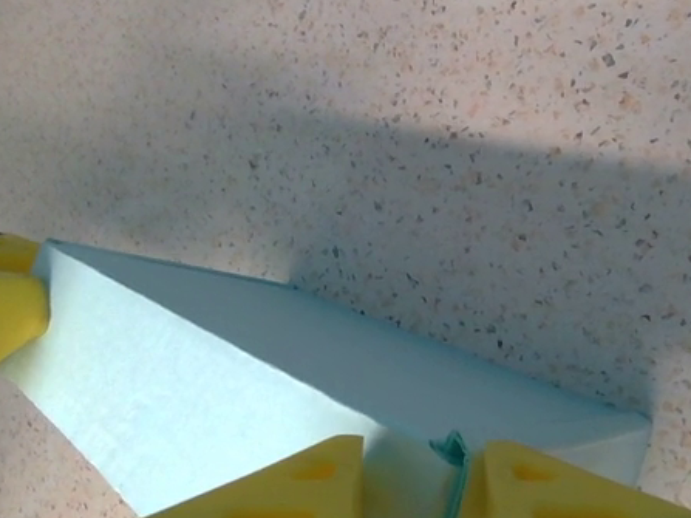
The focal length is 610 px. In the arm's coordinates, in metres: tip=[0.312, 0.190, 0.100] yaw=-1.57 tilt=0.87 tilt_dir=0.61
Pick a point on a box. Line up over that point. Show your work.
Box: at (183, 365)
Going straight down, the gripper lands at: (424, 472)
Error right in the image ≈ -0.059 m
Error up in the image ≈ 0.017 m
Image right, in the arm's axes = (cos(yaw), sin(yaw)) = (cos(-1.57), sin(-1.57)) = (0.001, -1.000)
Image up, in the arm's axes = (-sin(yaw), cos(yaw)) = (1.000, 0.001)
Move = error right × image right + error up × image up = -0.059 × (0.001, -1.000) + 0.017 × (1.000, 0.001) = (0.017, 0.059) m
Goal = tip + move = (0.312, 0.190) + (0.017, 0.059) = (0.329, 0.249) m
Distance to move = √(0.017² + 0.059²) = 0.061 m
Already lined up (within 0.02 m)? 0.061 ≥ 0.02, so no
